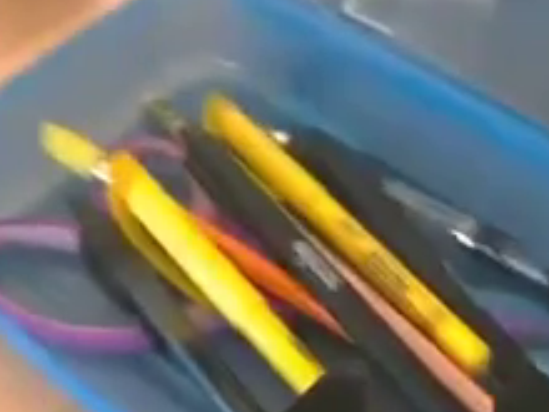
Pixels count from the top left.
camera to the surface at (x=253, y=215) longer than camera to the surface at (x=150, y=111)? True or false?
false
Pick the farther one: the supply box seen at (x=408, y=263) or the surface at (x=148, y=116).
the surface at (x=148, y=116)
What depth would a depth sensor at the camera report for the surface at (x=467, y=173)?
26.2 cm
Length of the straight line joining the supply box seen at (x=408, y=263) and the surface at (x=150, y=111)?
11.1 cm
